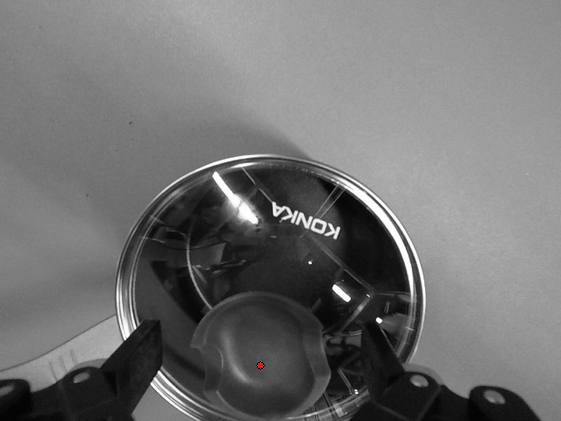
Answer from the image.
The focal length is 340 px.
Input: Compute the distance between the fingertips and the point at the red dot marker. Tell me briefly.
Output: That's about 2.4 centimetres.
